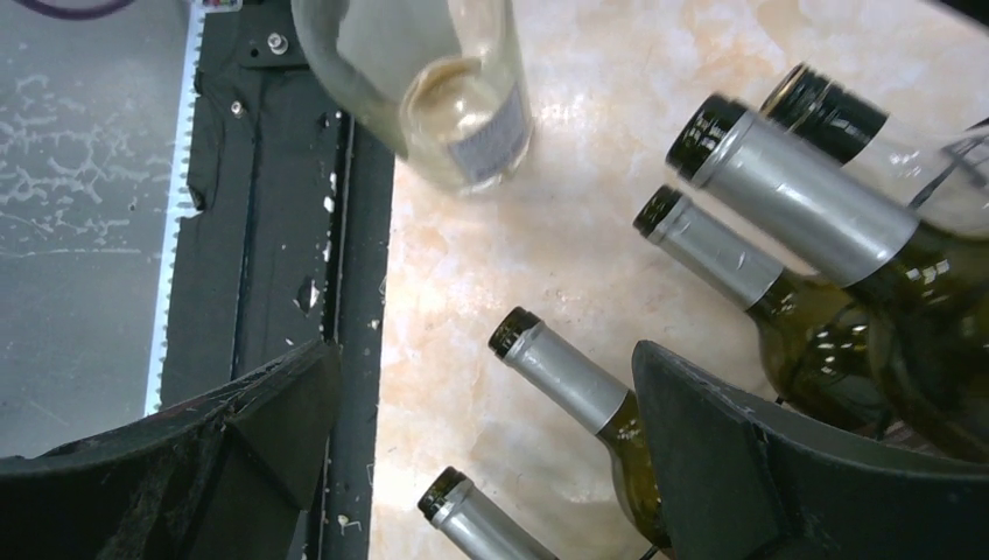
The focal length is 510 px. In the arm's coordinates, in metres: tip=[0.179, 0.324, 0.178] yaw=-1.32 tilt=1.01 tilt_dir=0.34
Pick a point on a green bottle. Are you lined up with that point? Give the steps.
Green bottle: pixel (533, 350)
Going straight down, the gripper lands at: (513, 352)
Error right in the picture ~ 0.009 m
Error up in the picture ~ 0.001 m
Picture right, in the arm's axes = (cos(yaw), sin(yaw)) = (cos(-1.32), sin(-1.32)) = (0.248, -0.969)
Picture up, in the arm's axes = (-sin(yaw), cos(yaw)) = (0.969, 0.248)
Move = error right * picture right + error up * picture up = 0.009 * (0.248, -0.969) + 0.001 * (0.969, 0.248) = (0.003, -0.008) m
Goal = tip + move = (0.179, 0.324) + (0.003, -0.008) = (0.182, 0.316) m
Distance to move = sqrt(0.003**2 + (-0.008)**2) = 0.009 m
Lined up (within 0.02 m)? 0.009 < 0.02, so yes
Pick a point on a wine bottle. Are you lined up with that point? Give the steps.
Wine bottle: pixel (907, 268)
Going straight down, the gripper lands at: (513, 352)
Error right in the picture ~ 0.120 m
Error up in the picture ~ 0.023 m
Picture right, in the arm's axes = (cos(yaw), sin(yaw)) = (cos(-1.32), sin(-1.32)) = (0.248, -0.969)
Picture up, in the arm's axes = (-sin(yaw), cos(yaw)) = (0.969, 0.248)
Move = error right * picture right + error up * picture up = 0.120 * (0.248, -0.969) + 0.023 * (0.969, 0.248) = (0.052, -0.111) m
Goal = tip + move = (0.179, 0.324) + (0.052, -0.111) = (0.231, 0.213) m
Distance to move = sqrt(0.052**2 + (-0.111)**2) = 0.123 m
Lined up (within 0.02 m)? 0.123 >= 0.02, so no
